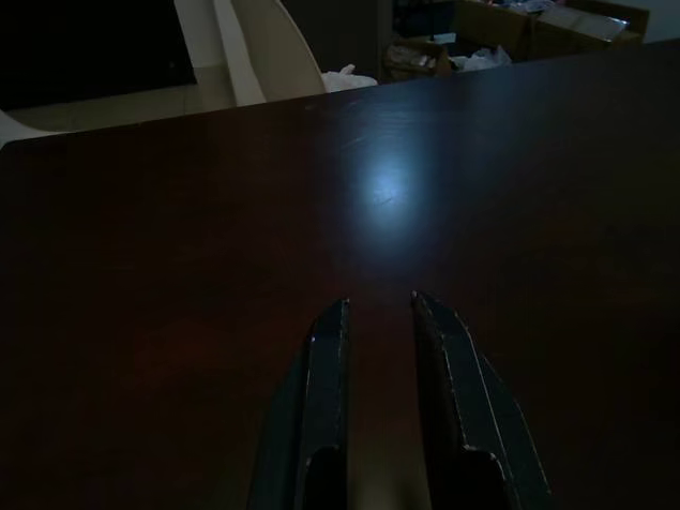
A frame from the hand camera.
From where this photo was taken, how far away is the spot at pixel (x=480, y=183) (millimeters)? Answer: 304mm
From where this photo was taken, how far away is the spot at pixel (x=238, y=203) (millimeters)? Answer: 309mm
From where this photo was taken, how far away is the spot at pixel (x=114, y=414) (millimeters)? Answer: 190mm
From where this photo was taken, how far away is the spot at pixel (x=23, y=329) (millimeters)? Answer: 229mm
From where this photo was taken, how far away is the spot at pixel (x=176, y=269) (millimeters)? Answer: 259mm
From where this photo was taken, how far away is the spot at pixel (x=222, y=290) (millimeters)? Answer: 245mm
